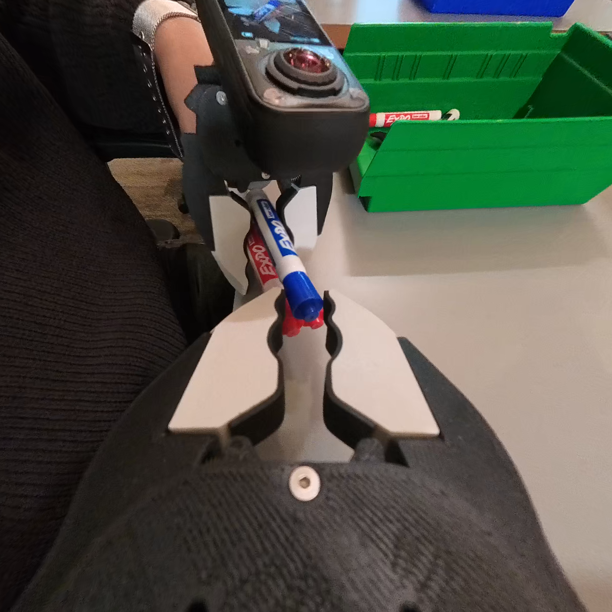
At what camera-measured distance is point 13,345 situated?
0.153 m

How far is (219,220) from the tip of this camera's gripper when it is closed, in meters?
0.084

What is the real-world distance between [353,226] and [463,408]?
9.72 inches

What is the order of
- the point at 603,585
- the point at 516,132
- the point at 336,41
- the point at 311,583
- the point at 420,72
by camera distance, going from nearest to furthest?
the point at 311,583 → the point at 603,585 → the point at 516,132 → the point at 420,72 → the point at 336,41

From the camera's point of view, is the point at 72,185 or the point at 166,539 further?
the point at 72,185

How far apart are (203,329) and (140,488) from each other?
244mm

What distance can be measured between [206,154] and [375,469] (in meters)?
0.168

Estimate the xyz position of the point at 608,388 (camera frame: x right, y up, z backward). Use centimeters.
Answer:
(24.5, -6.7, -20.8)

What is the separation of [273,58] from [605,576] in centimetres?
31.6

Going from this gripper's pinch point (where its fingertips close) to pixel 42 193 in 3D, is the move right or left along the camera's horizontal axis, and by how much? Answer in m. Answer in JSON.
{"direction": "left", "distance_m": 0.195}

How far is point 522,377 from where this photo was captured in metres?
0.211

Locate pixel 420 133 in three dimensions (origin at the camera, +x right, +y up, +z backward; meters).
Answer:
(0.093, 0.141, -0.209)

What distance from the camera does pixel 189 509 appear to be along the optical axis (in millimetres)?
47

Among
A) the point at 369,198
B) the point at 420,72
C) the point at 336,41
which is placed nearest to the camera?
the point at 369,198

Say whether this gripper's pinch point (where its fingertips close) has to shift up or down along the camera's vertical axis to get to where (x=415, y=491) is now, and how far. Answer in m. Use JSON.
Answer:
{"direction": "down", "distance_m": 0.043}

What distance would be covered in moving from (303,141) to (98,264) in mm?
205

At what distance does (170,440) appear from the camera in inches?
2.41

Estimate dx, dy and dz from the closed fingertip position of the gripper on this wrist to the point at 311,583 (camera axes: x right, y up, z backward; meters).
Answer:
(0.001, -0.049, 0.107)

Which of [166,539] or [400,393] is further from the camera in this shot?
[400,393]

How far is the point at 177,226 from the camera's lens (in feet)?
4.034

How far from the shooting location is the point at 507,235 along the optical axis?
285 mm

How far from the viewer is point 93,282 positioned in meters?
0.197

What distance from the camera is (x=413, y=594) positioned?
0.038m

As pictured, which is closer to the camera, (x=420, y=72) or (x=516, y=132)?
(x=516, y=132)

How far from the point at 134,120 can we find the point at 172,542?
31.4cm

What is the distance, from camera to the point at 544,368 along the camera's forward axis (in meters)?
0.215

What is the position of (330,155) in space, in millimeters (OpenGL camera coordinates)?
(9, 54, -92)
